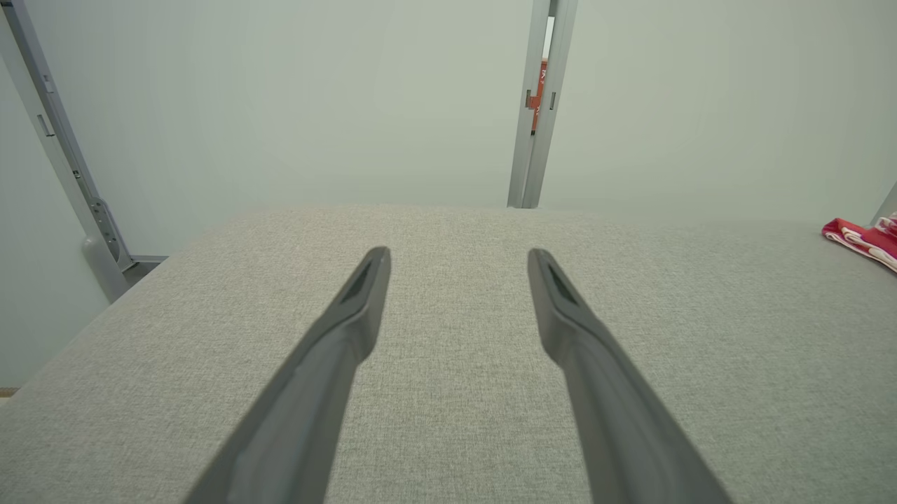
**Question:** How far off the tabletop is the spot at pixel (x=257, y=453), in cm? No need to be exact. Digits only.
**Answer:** 15

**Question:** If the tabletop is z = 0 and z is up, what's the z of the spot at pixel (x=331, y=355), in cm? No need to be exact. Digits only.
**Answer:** 15

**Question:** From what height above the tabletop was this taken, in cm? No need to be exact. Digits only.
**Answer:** 20

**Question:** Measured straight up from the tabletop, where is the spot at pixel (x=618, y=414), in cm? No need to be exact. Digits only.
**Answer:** 15

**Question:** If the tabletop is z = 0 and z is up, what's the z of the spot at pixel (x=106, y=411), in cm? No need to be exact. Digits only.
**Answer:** 0

